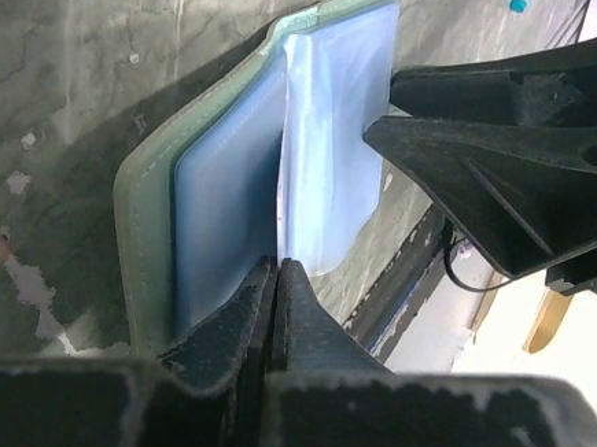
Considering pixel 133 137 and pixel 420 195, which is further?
pixel 420 195

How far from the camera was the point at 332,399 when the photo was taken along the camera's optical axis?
3.3 cm

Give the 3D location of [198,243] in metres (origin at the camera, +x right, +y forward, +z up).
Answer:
(-0.026, 0.143, -0.005)

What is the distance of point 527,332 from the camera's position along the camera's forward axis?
964 mm

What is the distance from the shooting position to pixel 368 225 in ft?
0.91

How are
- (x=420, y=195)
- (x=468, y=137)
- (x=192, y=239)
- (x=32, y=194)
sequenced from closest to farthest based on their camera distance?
(x=32, y=194), (x=192, y=239), (x=468, y=137), (x=420, y=195)

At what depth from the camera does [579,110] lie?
0.19m

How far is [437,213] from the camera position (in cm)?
38.6

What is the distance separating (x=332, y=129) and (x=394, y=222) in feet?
0.46

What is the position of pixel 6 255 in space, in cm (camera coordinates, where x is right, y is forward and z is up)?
(-5.9, 10.9, -0.7)

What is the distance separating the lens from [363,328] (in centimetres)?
34.1

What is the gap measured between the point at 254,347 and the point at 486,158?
128mm

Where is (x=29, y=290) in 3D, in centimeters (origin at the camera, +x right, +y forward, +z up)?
(-5.8, 11.7, -1.4)

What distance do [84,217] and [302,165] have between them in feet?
0.26

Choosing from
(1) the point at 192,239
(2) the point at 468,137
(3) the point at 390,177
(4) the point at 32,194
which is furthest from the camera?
(3) the point at 390,177

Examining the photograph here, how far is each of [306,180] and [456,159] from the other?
2.11 inches

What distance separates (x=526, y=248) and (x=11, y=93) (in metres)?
0.18

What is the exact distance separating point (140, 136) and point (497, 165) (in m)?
0.12

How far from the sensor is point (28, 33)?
3.73 inches

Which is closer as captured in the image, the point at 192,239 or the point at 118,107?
the point at 118,107

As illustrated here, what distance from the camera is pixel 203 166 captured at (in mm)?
132

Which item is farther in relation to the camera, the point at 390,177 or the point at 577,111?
the point at 390,177

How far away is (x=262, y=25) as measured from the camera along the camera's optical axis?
0.15 m
